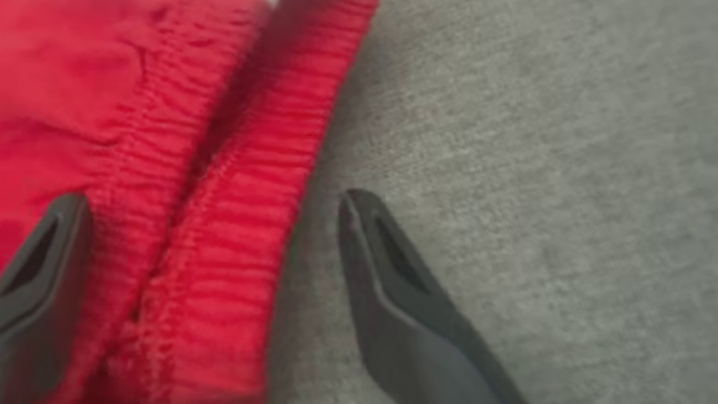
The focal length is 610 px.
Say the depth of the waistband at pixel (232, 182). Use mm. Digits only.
104
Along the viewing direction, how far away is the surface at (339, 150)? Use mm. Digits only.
116
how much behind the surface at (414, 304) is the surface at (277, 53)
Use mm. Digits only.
28
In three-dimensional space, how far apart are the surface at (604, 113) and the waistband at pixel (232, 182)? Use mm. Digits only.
59
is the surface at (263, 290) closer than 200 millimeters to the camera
yes
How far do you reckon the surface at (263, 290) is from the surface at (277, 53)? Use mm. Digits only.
45
